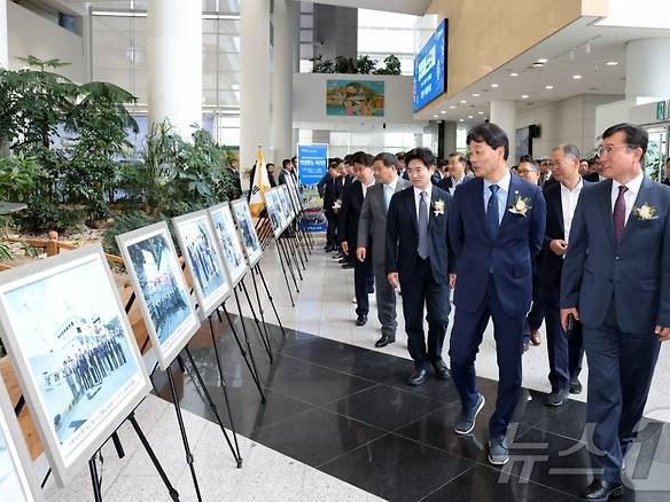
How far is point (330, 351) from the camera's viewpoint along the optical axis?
17.3 feet

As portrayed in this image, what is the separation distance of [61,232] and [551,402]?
6.12 metres

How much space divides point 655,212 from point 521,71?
10.6m

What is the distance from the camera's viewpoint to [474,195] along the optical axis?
3321mm

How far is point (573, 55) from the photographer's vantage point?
35.3ft

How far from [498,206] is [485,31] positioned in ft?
33.8

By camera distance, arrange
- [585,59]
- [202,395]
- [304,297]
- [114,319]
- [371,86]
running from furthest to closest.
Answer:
[371,86], [585,59], [304,297], [202,395], [114,319]

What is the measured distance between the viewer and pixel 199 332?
5773 mm

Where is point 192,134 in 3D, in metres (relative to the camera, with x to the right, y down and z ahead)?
(-1.73, -1.41, 7.87)

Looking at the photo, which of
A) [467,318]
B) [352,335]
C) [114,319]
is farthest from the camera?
[352,335]

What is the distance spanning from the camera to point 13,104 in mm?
7313

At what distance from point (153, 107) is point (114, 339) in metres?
6.53

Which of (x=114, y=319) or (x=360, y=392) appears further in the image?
(x=360, y=392)

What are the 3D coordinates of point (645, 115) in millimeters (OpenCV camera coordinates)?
(4359, -1909, 8995)

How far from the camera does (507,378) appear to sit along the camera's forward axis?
3195 mm

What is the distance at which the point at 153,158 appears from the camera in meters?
7.37

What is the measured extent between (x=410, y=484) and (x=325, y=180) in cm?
1075

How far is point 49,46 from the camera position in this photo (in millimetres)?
18284

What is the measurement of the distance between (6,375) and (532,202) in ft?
8.52

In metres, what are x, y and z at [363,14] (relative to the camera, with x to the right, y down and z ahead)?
(1.24, -10.40, 28.39)

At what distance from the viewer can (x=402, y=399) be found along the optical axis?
411cm

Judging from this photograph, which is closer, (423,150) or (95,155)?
(423,150)

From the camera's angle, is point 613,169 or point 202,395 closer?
point 613,169
